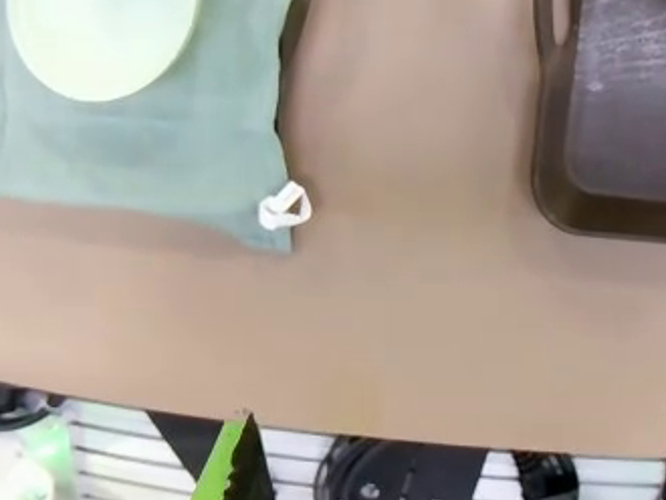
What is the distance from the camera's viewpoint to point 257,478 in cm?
13.4

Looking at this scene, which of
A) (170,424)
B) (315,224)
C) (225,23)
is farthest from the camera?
(170,424)

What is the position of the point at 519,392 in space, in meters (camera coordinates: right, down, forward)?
(0.117, 0.092, 0.453)

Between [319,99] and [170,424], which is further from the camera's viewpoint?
[170,424]

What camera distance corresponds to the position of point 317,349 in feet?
1.524

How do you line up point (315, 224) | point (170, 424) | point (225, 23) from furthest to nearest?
point (170, 424) > point (315, 224) > point (225, 23)

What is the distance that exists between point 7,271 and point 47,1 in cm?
20.1

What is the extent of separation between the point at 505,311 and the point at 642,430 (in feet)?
0.427

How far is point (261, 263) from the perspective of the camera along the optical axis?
0.453 meters

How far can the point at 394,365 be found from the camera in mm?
460

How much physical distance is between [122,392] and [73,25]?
0.252m

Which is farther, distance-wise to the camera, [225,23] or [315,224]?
[315,224]

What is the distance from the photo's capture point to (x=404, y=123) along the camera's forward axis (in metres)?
0.413

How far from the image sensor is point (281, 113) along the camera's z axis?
1.386 ft

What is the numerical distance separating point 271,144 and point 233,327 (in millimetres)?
132

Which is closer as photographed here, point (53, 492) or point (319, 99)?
point (319, 99)

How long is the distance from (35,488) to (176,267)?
38.2cm

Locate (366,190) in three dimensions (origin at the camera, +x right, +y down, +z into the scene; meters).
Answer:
(0.019, -0.035, 0.428)

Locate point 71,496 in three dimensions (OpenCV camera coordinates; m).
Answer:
(-0.279, 0.254, 0.710)

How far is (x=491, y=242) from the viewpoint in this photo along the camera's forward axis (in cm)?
42.6

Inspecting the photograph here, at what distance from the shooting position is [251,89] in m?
0.400

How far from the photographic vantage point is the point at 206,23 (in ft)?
1.321

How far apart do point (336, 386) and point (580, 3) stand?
278 millimetres
